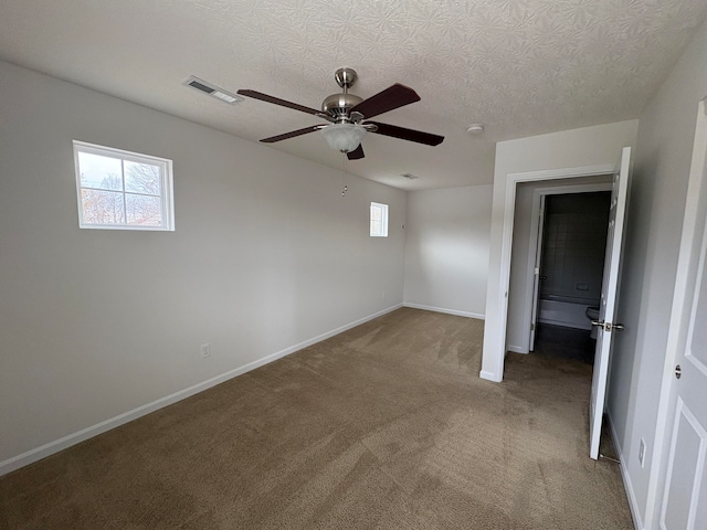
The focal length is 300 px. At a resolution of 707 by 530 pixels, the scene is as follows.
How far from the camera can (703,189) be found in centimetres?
118

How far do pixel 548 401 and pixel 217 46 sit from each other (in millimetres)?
3628

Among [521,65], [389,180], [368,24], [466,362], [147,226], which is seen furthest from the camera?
[389,180]

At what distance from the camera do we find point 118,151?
220 cm

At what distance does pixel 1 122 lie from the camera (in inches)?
67.3

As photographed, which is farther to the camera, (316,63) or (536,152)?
(536,152)

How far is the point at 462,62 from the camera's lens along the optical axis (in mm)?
1579

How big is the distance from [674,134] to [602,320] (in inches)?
45.1

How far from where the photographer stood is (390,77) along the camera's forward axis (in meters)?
1.72

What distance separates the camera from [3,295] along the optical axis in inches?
69.3

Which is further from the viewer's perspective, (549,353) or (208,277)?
(549,353)

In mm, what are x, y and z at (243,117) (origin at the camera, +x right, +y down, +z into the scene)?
(-896, -1202, 2406)

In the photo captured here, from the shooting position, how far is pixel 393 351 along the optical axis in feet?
12.5

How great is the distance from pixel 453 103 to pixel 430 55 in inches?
24.0

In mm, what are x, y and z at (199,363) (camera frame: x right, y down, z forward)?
(-1453, 932, 2783)

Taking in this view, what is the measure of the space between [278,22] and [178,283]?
2137 mm

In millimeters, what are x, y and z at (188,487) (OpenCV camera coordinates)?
(-967, 1303, 1729)

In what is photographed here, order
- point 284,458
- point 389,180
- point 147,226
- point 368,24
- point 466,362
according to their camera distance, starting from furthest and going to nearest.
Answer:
point 389,180 > point 466,362 > point 147,226 > point 284,458 > point 368,24

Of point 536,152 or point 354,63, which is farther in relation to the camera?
point 536,152

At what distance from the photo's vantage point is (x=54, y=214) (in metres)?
1.92

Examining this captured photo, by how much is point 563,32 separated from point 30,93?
2.95 metres

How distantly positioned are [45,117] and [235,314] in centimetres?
201

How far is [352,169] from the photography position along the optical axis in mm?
4176
